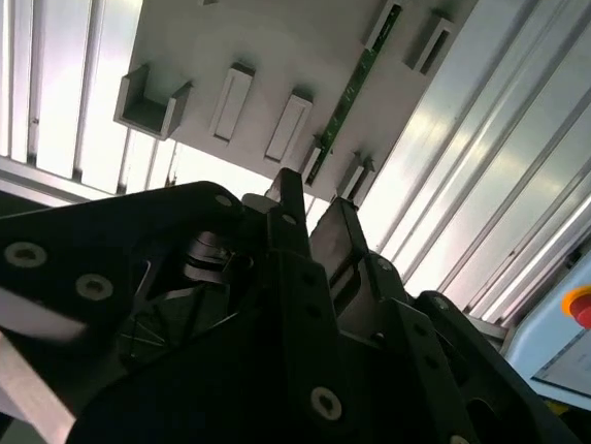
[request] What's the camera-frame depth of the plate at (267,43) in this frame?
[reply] approx. 11.3 in
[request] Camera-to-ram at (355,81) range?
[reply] approx. 11.7 in
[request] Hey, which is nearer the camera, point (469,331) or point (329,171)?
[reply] point (469,331)
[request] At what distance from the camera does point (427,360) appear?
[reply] approx. 3.3 in
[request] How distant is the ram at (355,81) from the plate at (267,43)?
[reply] approx. 2.7 in
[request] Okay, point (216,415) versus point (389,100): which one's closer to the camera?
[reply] point (216,415)
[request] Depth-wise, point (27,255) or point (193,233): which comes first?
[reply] point (27,255)
